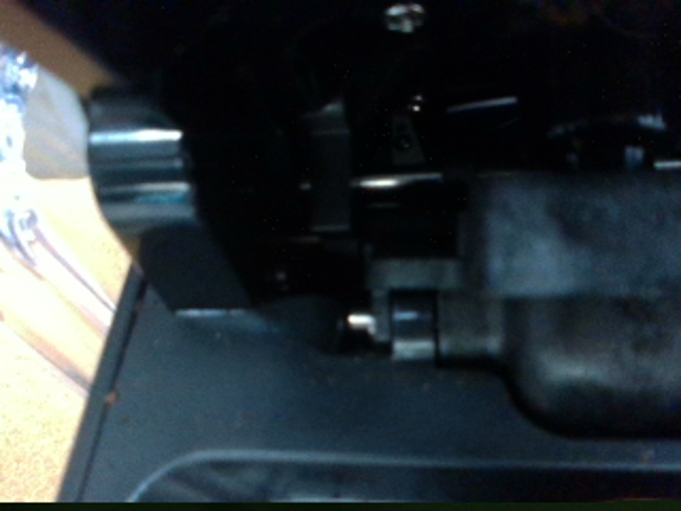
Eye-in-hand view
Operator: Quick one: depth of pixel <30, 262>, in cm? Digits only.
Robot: 11.8
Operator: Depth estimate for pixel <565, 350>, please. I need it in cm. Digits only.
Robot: 6.4
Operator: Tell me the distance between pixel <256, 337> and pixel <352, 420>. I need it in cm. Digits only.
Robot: 1.6
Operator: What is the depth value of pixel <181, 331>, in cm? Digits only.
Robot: 7.8
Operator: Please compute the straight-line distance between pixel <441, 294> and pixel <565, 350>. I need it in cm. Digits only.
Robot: 1.4
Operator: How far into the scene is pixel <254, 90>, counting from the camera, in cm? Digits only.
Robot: 7.2
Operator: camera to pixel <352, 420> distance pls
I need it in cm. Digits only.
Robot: 6.9
